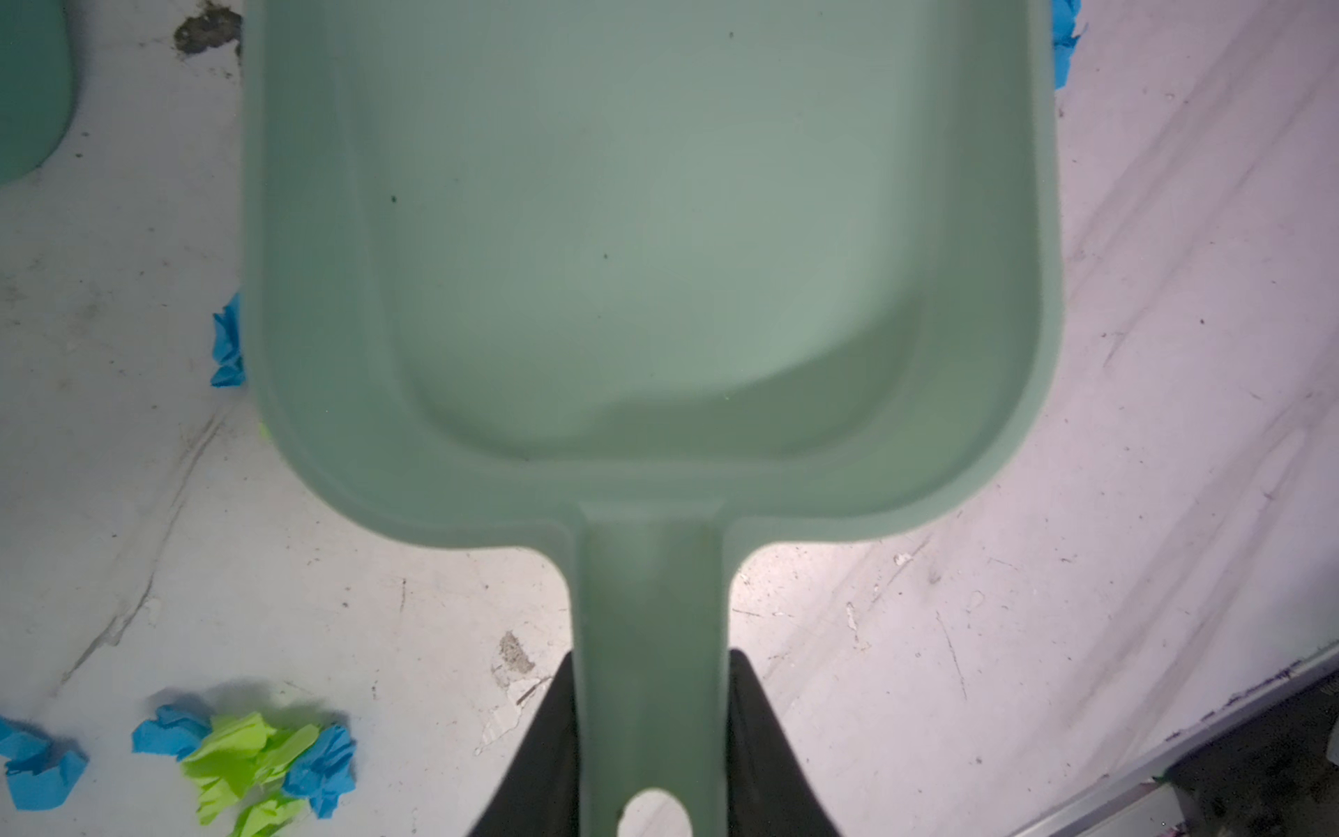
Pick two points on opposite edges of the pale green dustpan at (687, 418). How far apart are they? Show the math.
Actual size ≈ 12.7 cm
Edge pixels: (264, 418), (1031, 418)
Size in pixels = 1031 - 264 = 767 px
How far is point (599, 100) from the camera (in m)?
0.10
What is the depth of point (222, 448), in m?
0.18
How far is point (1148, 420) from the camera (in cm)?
21.4
